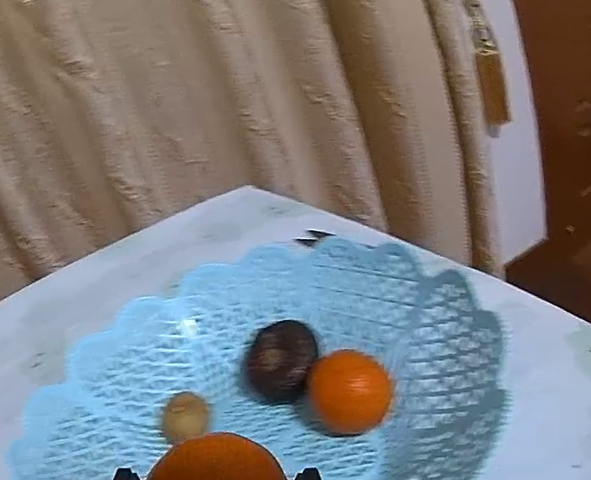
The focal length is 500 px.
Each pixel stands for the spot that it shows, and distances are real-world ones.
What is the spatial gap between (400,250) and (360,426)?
8.9 cm

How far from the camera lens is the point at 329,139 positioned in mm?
859

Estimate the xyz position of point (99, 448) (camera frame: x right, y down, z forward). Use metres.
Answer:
(-0.095, 0.100, 0.215)

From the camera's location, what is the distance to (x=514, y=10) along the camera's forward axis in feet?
3.908

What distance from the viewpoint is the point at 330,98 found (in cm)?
82.3

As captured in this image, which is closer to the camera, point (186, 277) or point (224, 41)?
point (186, 277)

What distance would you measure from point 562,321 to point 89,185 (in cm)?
66.9

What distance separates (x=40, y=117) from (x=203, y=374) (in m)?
0.594

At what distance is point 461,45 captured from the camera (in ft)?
2.813

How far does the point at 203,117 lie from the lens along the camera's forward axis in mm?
808

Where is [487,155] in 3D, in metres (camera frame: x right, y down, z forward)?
(0.385, -0.183, 0.951)

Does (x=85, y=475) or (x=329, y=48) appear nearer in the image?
(x=85, y=475)

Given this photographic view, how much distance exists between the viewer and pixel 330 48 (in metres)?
0.796

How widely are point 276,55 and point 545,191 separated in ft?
3.327

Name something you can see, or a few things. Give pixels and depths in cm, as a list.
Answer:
- little tan fruit (185, 416): 22.7 cm
- blue lattice fruit basket (453, 346): 20.5 cm
- small orange (348, 391): 20.2 cm
- dark brown round fruit (280, 351): 24.3 cm

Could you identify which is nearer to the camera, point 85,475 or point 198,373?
point 85,475

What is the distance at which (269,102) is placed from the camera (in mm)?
790

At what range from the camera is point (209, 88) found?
2.575 feet
